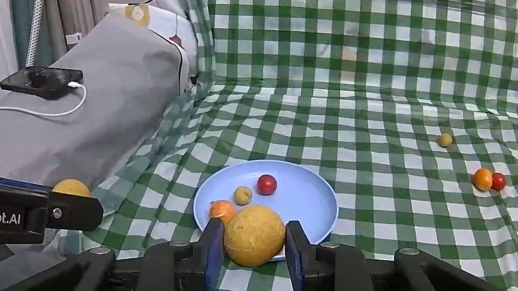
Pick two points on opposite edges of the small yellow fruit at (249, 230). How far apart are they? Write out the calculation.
Physical span ~ 2.2 cm
Edge pixels: (238, 212), (269, 259)
Span in the image = sqrt((269 - 238)**2 + (259 - 212)**2) = 56 px
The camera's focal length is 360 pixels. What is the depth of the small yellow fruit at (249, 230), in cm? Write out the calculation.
Distance = focal length * physical span / span in the image = 360 * 2.2 / 56 = 14.1 cm
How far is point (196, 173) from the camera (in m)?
0.568
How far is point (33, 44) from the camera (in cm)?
77.4
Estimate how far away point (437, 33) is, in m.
0.712
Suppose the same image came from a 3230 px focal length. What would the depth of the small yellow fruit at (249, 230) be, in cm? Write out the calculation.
Distance = focal length * physical span / span in the image = 3230 * 2.2 / 56 = 126.9 cm
